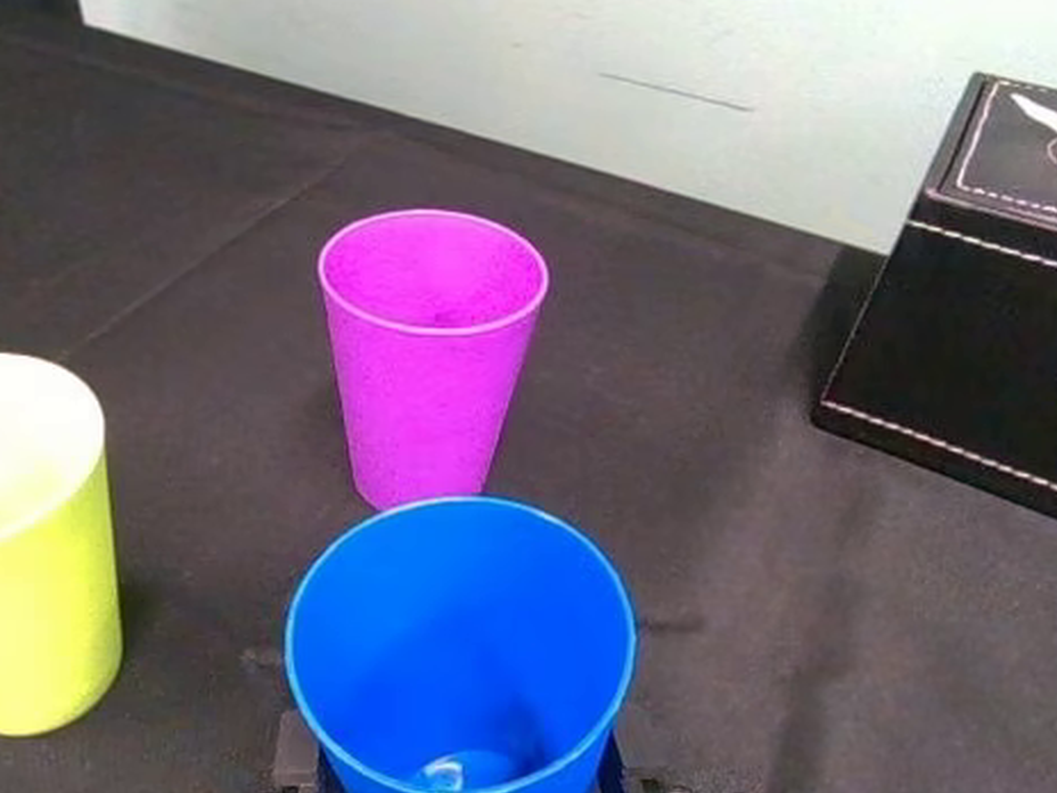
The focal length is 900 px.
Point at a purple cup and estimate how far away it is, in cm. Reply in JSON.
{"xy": [431, 290], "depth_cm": 28.9}
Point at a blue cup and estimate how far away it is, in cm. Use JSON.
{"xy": [461, 632], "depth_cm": 18.6}
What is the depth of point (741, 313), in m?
0.387
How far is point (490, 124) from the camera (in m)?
0.786
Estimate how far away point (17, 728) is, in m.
0.225
